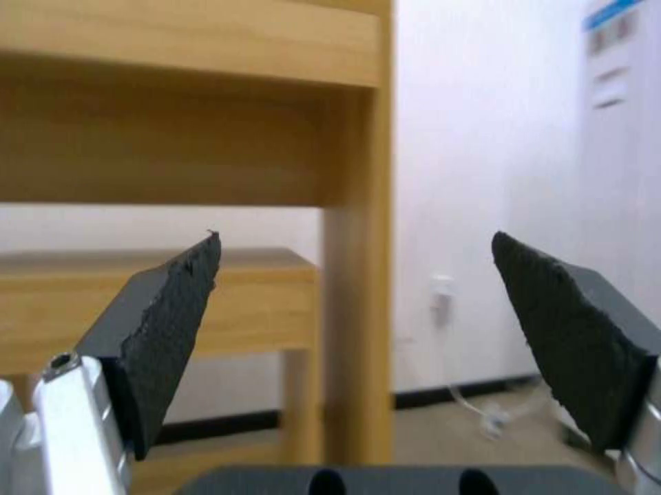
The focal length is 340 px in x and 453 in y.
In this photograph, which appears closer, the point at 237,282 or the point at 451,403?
the point at 237,282

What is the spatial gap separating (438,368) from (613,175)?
71.9 cm

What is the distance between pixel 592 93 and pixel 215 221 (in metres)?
1.145

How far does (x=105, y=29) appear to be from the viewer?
1.217 feet

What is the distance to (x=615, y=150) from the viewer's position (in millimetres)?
895

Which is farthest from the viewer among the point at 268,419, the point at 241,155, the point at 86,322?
the point at 268,419

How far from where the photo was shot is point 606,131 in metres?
0.915

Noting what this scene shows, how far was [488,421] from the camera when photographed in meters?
1.141

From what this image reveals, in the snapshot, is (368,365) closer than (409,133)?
Yes

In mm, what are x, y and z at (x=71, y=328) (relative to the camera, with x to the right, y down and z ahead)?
(-332, 78, 423)

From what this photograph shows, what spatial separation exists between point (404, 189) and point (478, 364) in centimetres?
61.2

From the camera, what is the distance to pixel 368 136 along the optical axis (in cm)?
47.9

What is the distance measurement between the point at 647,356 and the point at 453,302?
4.195ft

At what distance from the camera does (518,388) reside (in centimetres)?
136.6

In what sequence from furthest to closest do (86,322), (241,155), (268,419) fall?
(268,419)
(241,155)
(86,322)

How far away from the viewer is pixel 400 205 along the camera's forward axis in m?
1.187

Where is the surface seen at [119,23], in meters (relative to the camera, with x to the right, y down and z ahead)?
(-0.238, -0.190, 0.371)

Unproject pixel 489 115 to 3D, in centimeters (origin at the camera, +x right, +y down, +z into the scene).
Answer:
(60.9, -38.0, 127.0)

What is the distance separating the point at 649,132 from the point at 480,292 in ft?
2.065

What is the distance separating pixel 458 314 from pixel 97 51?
1.236 m

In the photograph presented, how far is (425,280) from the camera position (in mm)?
1241

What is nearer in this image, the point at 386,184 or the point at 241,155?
the point at 386,184

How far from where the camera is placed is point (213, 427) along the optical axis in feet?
3.557
